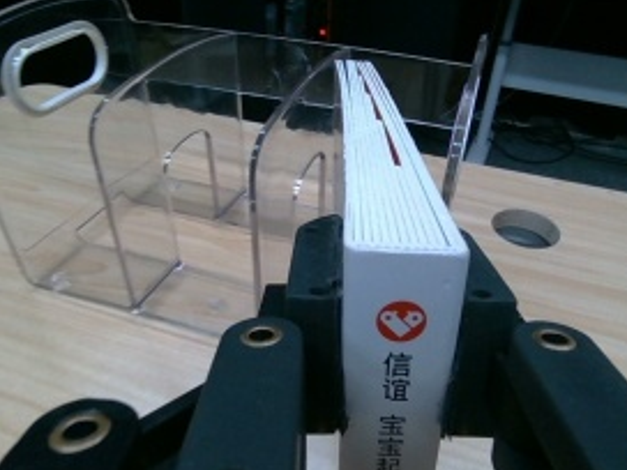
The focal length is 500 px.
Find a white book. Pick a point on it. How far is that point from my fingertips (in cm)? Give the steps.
Where the fingertips would meet: pixel (377, 273), depth ~ 11.2 cm
White book: pixel (404, 249), depth ~ 6.9 cm
Forward = object depth - fingertip depth = 6.9 - 11.2 = -4.3 cm
Right of the fingertips ~ 0.0 cm
Down from the fingertips ~ -0.6 cm
Total distance = sqrt(forward**2 + right**2 + down**2) = sqrt((-4.3)**2 + 0.0**2 + (-0.6)**2) = 4.3 cm
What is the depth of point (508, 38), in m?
1.534
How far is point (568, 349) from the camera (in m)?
0.070
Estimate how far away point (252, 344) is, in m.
0.070
